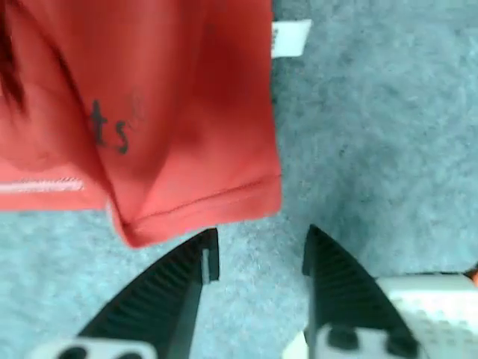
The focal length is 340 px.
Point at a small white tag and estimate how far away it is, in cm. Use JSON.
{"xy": [290, 37], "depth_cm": 12.5}
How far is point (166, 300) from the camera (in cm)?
9.2
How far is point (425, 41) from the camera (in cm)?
13.0
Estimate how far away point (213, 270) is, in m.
0.123
